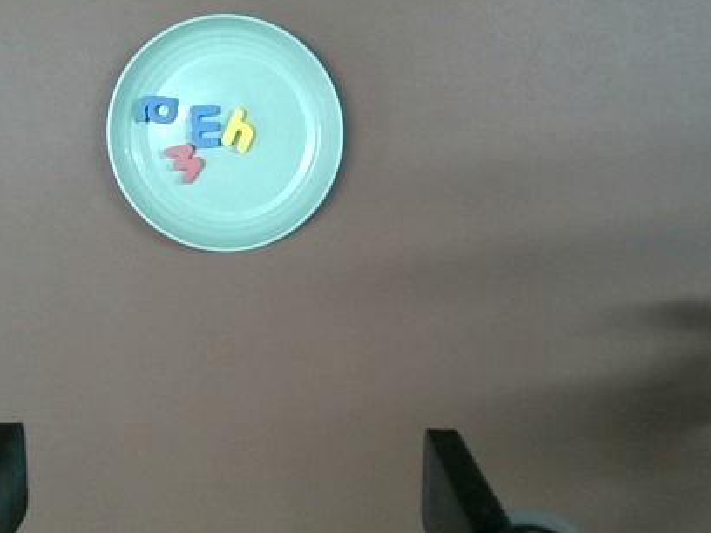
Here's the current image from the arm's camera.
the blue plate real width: 20.0 cm
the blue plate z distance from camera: 58.5 cm
